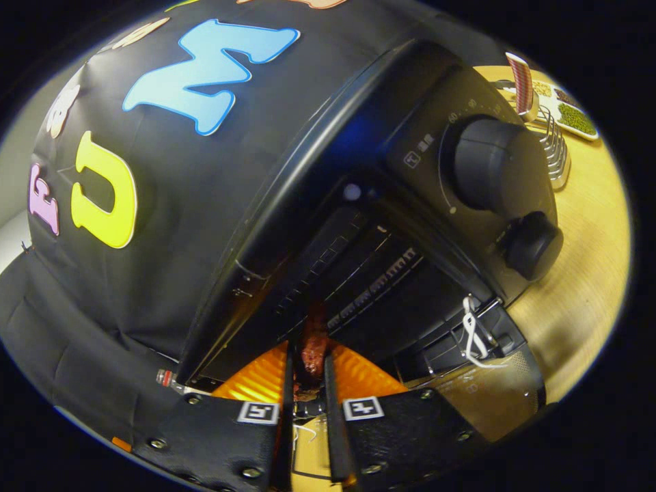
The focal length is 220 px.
Work out how far the food @ [312, 345] is from the camera's viewpoint. (Unit: centimetres) Round it.
Answer: 12
Work out how far pixel [248, 255] is from the camera's viewpoint. (Unit: centimetres) Round it.
Answer: 6
Work out how far pixel [209, 161] is from the camera's viewpoint. (Unit: centimetres) Round it.
Answer: 35
Work out how far pixel [189, 320] is from the camera's viewpoint. (Unit: centimetres) Round it.
Answer: 55
Work out how far pixel [139, 206] is from the camera's viewpoint. (Unit: centimetres) Round it.
Answer: 36
Work out how far pixel [125, 260] is from the camera's viewpoint. (Unit: centimetres) Round it.
Answer: 43
